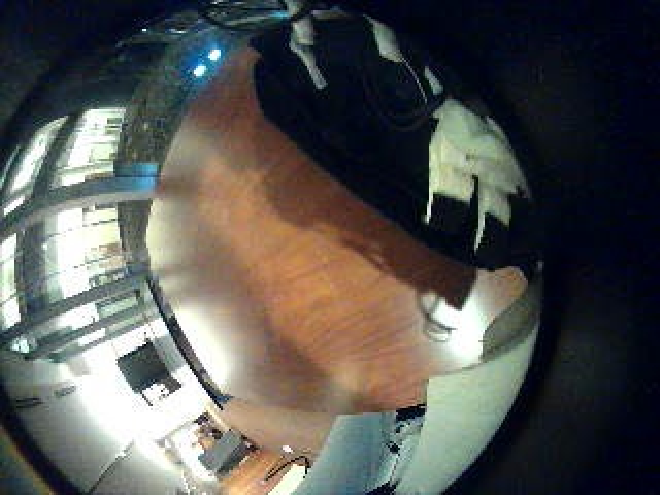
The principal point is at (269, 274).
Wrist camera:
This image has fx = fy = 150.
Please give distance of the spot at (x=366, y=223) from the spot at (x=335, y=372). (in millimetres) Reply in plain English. From the spot at (x=366, y=223) to the spot at (x=335, y=372) it is 167 mm.
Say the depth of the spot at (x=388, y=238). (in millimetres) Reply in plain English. The depth of the spot at (x=388, y=238) is 99 mm.
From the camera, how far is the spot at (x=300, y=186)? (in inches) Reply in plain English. Measured from the camera, the spot at (x=300, y=186) is 5 in away.
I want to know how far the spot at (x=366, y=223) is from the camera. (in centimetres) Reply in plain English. The distance between the lens and the spot at (x=366, y=223) is 11 cm.
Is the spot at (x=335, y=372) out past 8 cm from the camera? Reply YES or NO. YES
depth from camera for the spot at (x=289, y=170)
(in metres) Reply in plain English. From the viewpoint of this photo, the spot at (x=289, y=170) is 0.13 m away.
